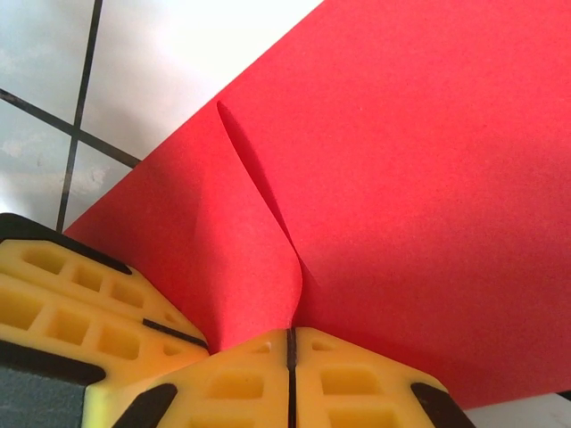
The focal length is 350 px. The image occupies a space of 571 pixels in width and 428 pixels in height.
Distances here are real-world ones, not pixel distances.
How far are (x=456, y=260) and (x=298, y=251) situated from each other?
0.037m

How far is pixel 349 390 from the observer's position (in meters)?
0.072

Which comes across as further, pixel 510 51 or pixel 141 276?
pixel 141 276

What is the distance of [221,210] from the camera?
3.98 inches

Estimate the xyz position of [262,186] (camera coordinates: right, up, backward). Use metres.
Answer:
(-0.006, 0.008, -0.094)

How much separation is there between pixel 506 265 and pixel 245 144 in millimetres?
67

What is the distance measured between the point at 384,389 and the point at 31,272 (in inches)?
3.43

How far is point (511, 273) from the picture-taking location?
0.071 meters

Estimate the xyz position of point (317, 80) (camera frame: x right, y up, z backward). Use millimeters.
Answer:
(8, 33, -84)

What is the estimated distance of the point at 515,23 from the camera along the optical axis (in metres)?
0.066

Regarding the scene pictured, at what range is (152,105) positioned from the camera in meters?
0.109

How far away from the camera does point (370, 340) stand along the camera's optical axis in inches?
3.36

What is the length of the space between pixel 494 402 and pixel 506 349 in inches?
0.49

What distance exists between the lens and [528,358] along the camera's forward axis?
0.233 ft

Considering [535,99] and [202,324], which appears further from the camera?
[202,324]

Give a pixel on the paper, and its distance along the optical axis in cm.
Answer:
(401, 196), 7.9 cm

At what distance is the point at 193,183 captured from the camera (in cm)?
10.5
